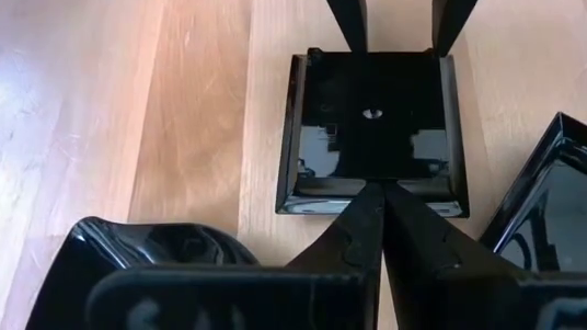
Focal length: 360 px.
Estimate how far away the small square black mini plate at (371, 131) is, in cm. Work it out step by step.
Real size ≈ 5.8 cm
Edge pixels: (284, 131), (460, 134)
Apparent size = sqrt((460 - 284)^2 + (134 - 131)^2) = 176 px
Distance from the camera = focal length * real size / apparent size = 360 * 5.8 / 176 = 11.9 cm
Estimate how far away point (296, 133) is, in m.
0.12
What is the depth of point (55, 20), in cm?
19.2
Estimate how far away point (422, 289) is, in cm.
6.3
